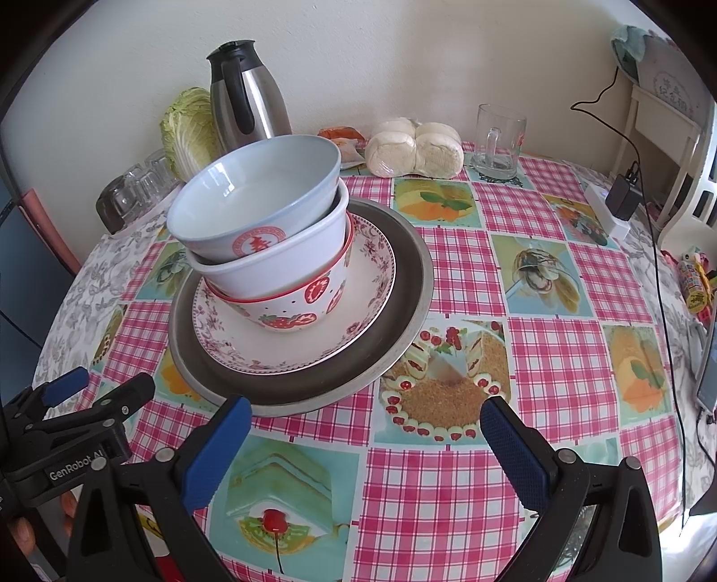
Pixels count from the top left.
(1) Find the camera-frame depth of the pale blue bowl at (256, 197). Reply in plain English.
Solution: From the lens, the pale blue bowl at (256, 197) is about 16.9 cm away.
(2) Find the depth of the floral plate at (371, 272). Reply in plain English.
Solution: The floral plate at (371, 272) appears at a camera distance of 23.6 cm.
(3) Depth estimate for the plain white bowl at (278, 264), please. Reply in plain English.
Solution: The distance from the camera to the plain white bowl at (278, 264) is 13.8 cm.
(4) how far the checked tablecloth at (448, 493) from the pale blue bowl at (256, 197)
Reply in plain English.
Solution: Straight-line distance, the checked tablecloth at (448, 493) to the pale blue bowl at (256, 197): 25.7 cm.
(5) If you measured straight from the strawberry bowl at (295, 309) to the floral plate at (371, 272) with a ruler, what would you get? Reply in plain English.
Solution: Taking depth into account, the strawberry bowl at (295, 309) and the floral plate at (371, 272) are 8.8 cm apart.
